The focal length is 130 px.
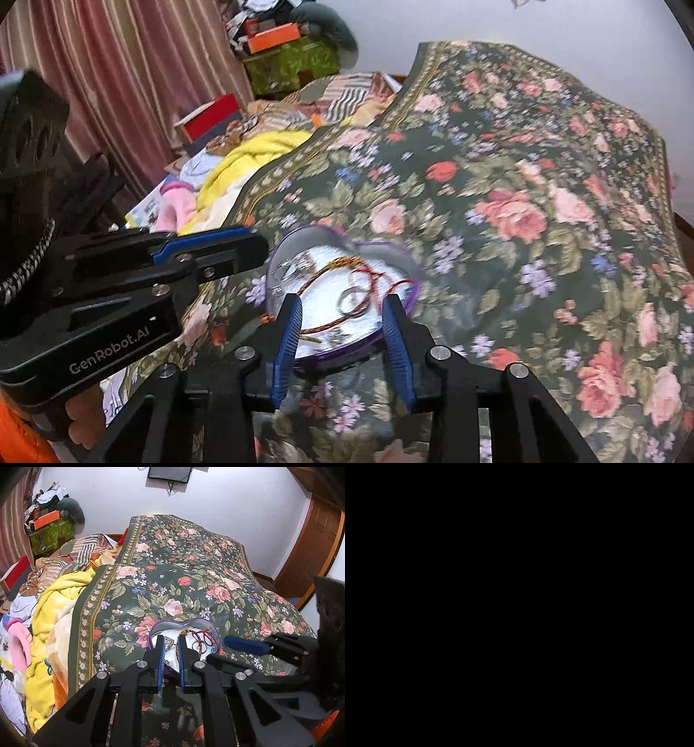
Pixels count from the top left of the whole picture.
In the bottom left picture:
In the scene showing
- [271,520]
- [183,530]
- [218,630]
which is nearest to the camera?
[218,630]

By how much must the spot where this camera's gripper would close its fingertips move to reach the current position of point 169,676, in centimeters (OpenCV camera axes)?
(-0.3, 5.4, 1.8)

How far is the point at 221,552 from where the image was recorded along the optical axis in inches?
26.24

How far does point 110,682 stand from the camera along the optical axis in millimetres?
62

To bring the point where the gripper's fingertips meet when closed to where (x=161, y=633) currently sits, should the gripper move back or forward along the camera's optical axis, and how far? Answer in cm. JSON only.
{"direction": "forward", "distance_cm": 4.5}

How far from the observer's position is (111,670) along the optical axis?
5.92 inches

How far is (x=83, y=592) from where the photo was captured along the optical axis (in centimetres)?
22.7

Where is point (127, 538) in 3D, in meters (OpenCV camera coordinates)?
(-0.199, -0.292, 0.498)

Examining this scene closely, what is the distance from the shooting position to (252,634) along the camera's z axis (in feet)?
0.798

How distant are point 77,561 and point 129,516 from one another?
0.877m

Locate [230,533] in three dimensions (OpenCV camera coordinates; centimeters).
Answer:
(71.9, -91.0, 136.2)

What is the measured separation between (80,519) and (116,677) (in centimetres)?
167.7

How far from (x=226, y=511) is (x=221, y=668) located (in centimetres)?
164.3

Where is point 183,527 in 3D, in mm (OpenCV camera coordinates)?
(60, -459, 678)

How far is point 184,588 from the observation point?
0.871 ft

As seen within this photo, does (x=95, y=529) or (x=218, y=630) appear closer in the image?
(x=218, y=630)

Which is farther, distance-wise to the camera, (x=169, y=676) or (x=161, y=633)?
(x=161, y=633)

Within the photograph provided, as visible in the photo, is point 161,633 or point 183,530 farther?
point 183,530

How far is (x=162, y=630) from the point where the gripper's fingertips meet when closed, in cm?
5.0

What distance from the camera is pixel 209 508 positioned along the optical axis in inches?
44.55

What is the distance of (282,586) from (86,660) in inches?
96.64

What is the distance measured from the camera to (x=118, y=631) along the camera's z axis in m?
0.184

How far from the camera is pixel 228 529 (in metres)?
1.323

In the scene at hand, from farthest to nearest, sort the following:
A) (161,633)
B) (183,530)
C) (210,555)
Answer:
(183,530) → (210,555) → (161,633)

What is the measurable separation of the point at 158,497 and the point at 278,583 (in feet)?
7.163

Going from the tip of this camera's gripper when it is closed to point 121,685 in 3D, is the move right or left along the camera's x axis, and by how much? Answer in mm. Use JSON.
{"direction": "left", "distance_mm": 27}
